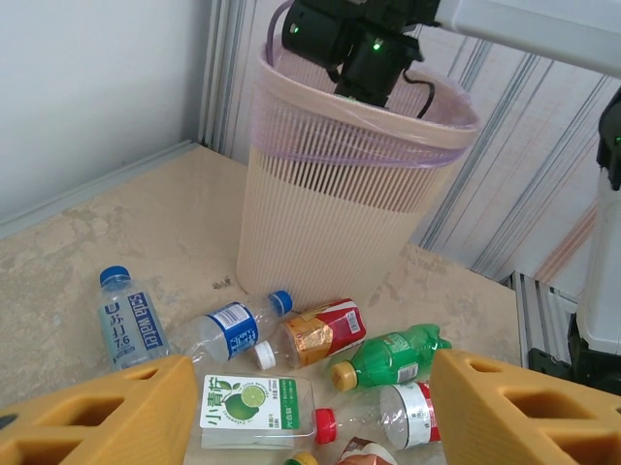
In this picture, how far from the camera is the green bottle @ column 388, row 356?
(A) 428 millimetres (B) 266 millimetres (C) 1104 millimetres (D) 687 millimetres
(A)
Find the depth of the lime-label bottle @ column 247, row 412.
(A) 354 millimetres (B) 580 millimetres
(A)
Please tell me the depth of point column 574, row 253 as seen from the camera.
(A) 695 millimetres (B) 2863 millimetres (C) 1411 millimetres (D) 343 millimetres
(A)
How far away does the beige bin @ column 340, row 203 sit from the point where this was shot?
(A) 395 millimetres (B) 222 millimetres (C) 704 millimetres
(A)
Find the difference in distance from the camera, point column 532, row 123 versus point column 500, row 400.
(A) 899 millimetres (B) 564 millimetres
(B)
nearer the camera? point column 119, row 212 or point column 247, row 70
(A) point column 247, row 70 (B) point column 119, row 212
(B)
